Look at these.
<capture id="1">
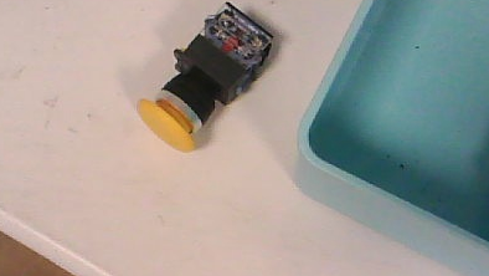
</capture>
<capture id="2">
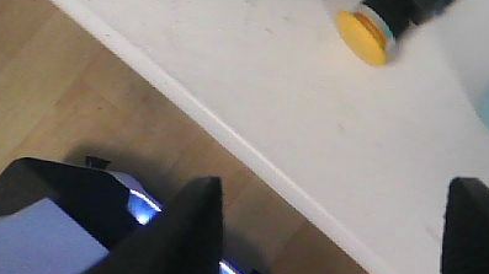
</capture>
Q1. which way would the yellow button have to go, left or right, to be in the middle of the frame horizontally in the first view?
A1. right

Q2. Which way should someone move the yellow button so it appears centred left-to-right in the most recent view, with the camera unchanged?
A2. left

